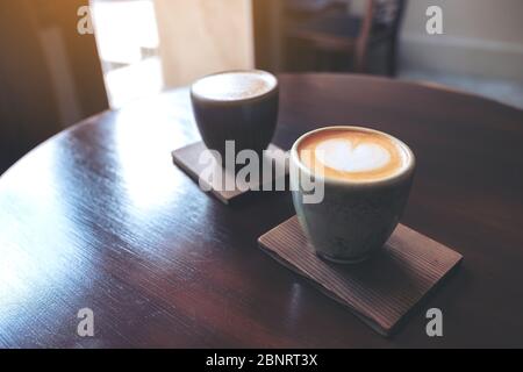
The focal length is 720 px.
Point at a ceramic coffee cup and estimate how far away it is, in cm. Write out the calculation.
Position in the image: (350, 198)
Opposite edges: (337, 262), (365, 128)
Size in pixels = sqrt((365 - 337)^2 + (262 - 128)^2) = 137 px
Physical size ≈ 9.1 cm
Distance from the camera = focal length * physical size / size in pixels = 720 * 9.1 / 137 = 47.8 cm
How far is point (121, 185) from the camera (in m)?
0.619
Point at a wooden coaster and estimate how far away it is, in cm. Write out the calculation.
Position in the image: (370, 277)
Opposite edges: (258, 242), (439, 281)
Size in pixels = sqrt((439 - 258)^2 + (281 - 242)^2) = 185 px
Physical size ≈ 12.9 cm
Distance from the camera = focal length * physical size / size in pixels = 720 * 12.9 / 185 = 50.2 cm
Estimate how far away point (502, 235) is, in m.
0.540
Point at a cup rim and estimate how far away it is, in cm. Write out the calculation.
Position in the image: (355, 183)
Opposite edges: (291, 151), (415, 165)
Size in pixels = sqrt((415 - 291)^2 + (165 - 151)^2) = 125 px
Physical size ≈ 8.2 cm
Distance from the camera = focal length * physical size / size in pixels = 720 * 8.2 / 125 = 47.2 cm
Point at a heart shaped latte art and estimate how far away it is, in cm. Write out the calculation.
Position in the image: (351, 156)
Opposite edges: (315, 152), (389, 158)
Size in pixels = sqrt((389 - 315)^2 + (158 - 152)^2) = 74 px
Physical size ≈ 5.2 cm
Distance from the camera = focal length * physical size / size in pixels = 720 * 5.2 / 74 = 50.6 cm
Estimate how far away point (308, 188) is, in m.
0.480
